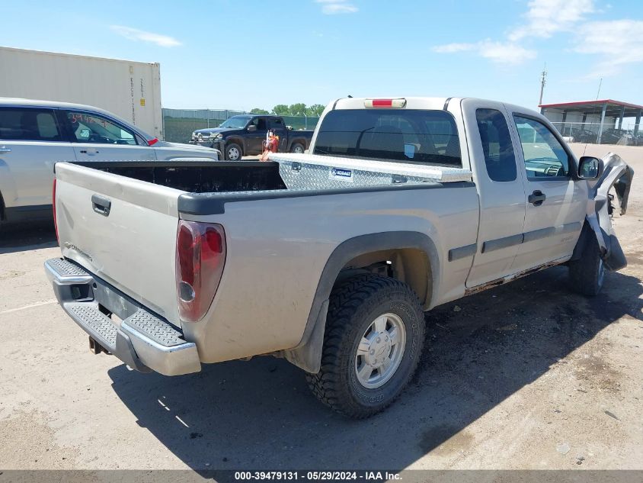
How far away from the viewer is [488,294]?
216 inches

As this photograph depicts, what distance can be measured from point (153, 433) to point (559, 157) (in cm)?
408

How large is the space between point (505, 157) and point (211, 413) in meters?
2.90

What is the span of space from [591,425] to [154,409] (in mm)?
2774

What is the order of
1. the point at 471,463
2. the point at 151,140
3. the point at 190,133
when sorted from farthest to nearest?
the point at 190,133, the point at 151,140, the point at 471,463

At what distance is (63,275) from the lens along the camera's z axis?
10.5ft

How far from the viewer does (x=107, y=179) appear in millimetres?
2770

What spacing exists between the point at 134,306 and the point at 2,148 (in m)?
5.33

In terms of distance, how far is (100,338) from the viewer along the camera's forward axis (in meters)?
2.74

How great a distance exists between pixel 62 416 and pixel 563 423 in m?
3.12

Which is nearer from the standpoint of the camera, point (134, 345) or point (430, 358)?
point (134, 345)

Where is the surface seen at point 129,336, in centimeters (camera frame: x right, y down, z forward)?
(-95, 47, 248)

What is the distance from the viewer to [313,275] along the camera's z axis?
2.64 metres

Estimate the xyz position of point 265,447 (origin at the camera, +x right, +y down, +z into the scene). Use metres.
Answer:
(-0.32, 1.18, 2.86)

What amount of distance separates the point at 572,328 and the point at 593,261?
0.92 meters

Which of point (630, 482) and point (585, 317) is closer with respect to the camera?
point (630, 482)

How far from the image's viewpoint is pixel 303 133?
70.1 ft

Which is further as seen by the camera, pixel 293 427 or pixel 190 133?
pixel 190 133

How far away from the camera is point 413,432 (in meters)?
3.04

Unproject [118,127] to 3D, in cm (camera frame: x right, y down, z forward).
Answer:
(-313, -175, 773)

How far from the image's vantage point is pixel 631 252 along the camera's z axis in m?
7.58

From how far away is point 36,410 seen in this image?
3.11m

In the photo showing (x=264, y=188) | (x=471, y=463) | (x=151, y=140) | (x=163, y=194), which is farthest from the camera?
(x=151, y=140)
